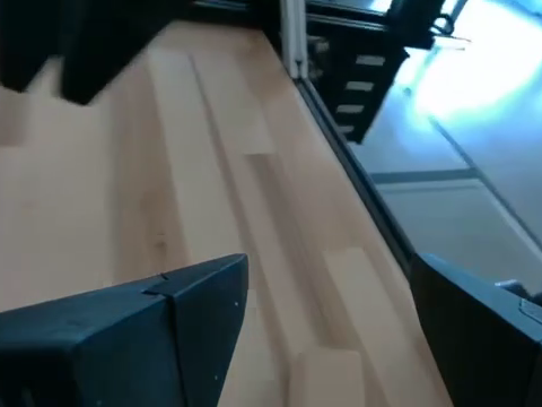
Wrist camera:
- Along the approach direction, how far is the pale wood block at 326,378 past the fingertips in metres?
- roughly 0.055 m
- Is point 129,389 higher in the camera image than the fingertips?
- no
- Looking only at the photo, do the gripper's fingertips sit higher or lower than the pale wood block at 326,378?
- higher
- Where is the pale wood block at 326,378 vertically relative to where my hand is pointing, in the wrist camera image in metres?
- 0.096 m down
